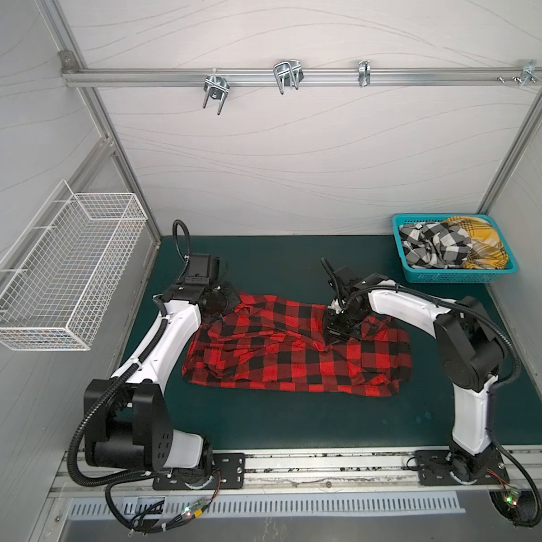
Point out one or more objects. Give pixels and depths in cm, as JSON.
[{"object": "right base cable", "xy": [516, 522], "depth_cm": 68.6}, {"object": "white wire basket", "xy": [54, 288], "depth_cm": 69.7}, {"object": "teal plastic basket", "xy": [451, 249], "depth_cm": 106.1}, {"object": "white vent strip", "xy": [148, 510], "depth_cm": 71.9}, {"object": "black white checked shirt", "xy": [427, 245], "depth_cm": 111.6}, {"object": "yellow plaid shirt", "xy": [487, 250], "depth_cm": 105.3}]
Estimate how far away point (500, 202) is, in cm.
113.1
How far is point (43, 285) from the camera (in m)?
0.680
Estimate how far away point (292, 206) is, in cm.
115.9
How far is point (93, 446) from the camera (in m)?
0.429
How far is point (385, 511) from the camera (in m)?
0.709
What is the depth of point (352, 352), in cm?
93.2
